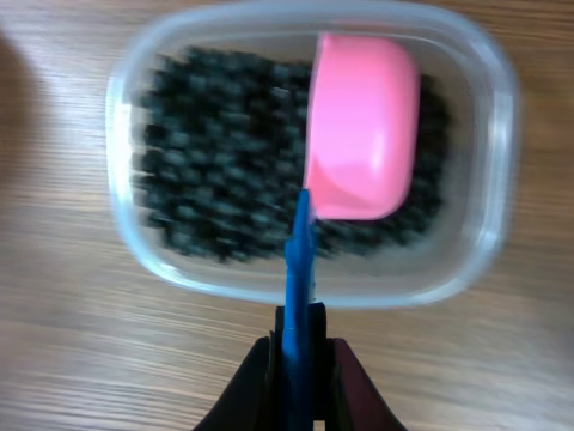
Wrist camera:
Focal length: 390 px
closest between the point at x=426, y=323 and the point at x=95, y=327 = the point at x=426, y=323
the point at x=541, y=20 depth from viewpoint = 0.194 m
distance from camera to the point at x=160, y=56 = 0.229 m
